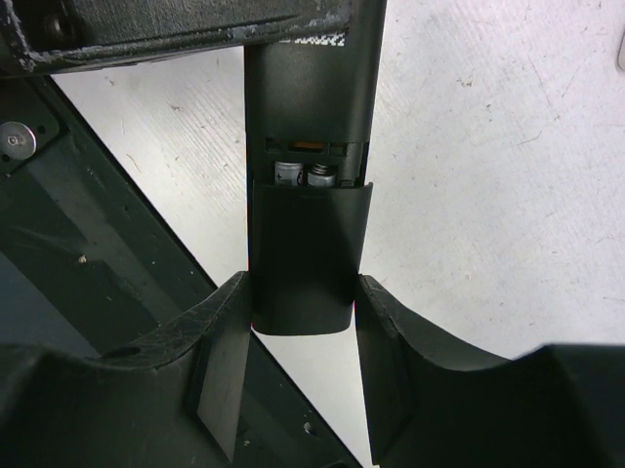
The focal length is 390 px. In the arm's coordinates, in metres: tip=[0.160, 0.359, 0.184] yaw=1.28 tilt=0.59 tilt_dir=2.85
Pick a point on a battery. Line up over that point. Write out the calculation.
Battery: at (289, 173)
Going straight down, the gripper lands at: (302, 281)
Gap right in the picture ≈ -0.004 m
Gap up in the picture ≈ 0.044 m
Picture right, in the arm's axes = (cos(yaw), sin(yaw)) = (cos(1.28), sin(1.28)) = (0.287, 0.958)
Picture up, in the arm's axes = (-sin(yaw), cos(yaw)) = (-0.958, 0.287)
Move = gap right × picture right + gap up × picture up = -0.004 × (0.287, 0.958) + 0.044 × (-0.958, 0.287) = (-0.043, 0.009) m
Target = tip + move = (0.160, 0.359) + (-0.043, 0.009) = (0.117, 0.368) m
Distance to move = √((-0.043)² + 0.009²) = 0.044 m
Lined up before moving (within 0.02 m)? 0.044 ≥ 0.02, so no
